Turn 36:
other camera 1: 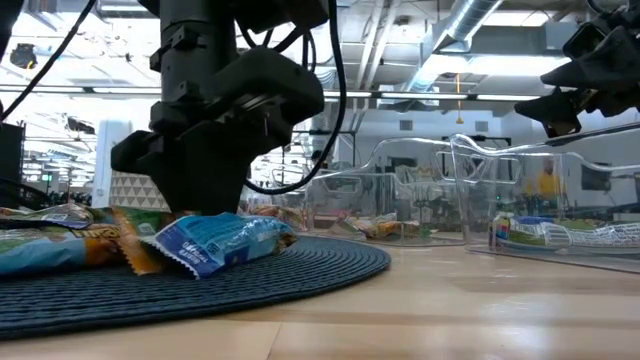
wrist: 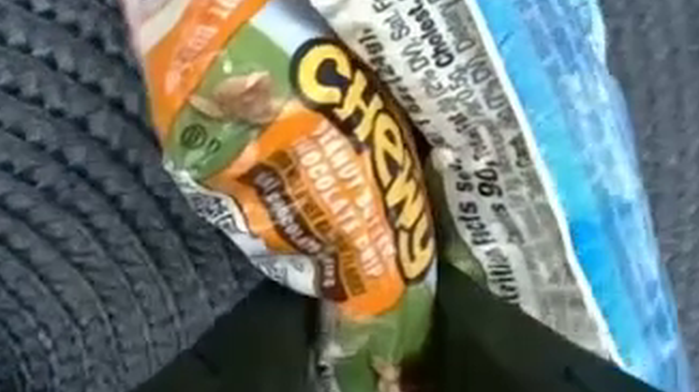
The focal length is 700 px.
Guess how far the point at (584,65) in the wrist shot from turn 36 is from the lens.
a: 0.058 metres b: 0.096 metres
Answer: b
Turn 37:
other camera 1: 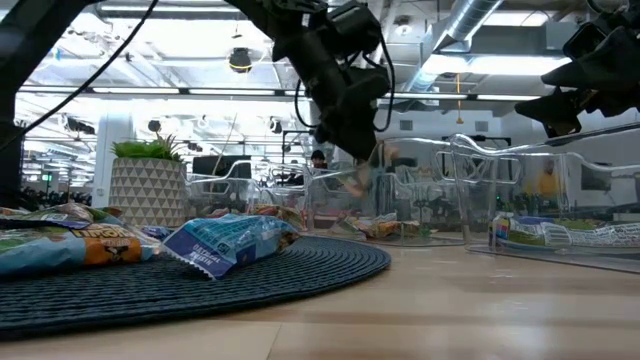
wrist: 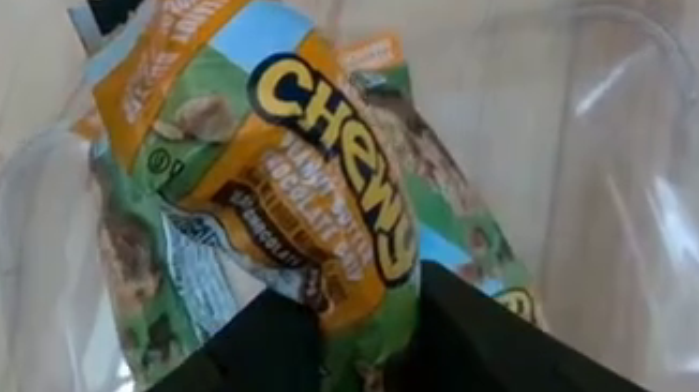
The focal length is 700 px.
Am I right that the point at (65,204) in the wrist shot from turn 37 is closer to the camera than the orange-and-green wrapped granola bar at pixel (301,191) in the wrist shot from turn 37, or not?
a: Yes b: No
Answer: b
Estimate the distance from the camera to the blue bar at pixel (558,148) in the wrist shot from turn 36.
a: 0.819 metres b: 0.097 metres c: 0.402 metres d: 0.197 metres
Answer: b
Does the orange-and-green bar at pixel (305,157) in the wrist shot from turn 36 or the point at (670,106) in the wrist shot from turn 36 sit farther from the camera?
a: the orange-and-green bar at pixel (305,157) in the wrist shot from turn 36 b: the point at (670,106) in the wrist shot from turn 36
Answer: b
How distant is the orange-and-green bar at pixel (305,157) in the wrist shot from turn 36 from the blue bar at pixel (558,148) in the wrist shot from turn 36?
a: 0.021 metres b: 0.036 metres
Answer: b
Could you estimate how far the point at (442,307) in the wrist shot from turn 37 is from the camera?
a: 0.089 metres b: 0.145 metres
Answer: a
